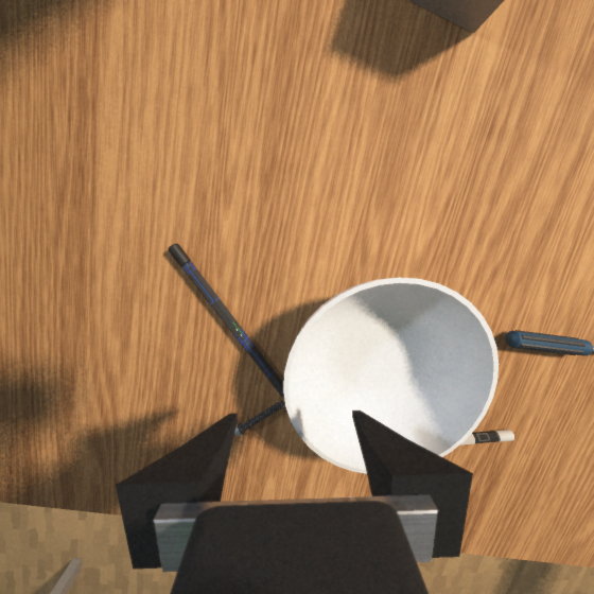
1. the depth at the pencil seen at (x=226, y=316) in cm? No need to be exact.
18 cm
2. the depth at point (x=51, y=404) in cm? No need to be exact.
20 cm
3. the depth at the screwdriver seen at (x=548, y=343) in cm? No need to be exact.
19 cm
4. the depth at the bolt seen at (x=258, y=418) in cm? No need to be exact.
20 cm
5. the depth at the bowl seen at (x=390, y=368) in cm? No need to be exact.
20 cm
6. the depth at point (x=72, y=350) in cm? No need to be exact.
19 cm
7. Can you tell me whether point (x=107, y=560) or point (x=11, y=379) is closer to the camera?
point (x=11, y=379)
